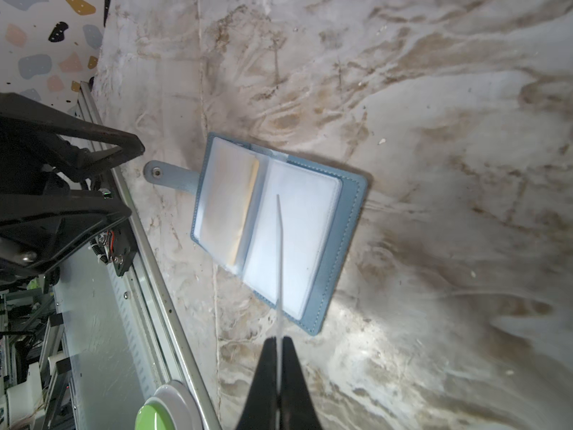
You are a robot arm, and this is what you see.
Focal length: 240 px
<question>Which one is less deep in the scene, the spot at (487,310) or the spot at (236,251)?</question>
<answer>The spot at (487,310)</answer>
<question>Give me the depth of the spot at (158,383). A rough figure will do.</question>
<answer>0.29 metres</answer>
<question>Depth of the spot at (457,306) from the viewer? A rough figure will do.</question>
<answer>0.12 metres</answer>
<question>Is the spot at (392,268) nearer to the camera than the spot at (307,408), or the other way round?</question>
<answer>The spot at (307,408)</answer>
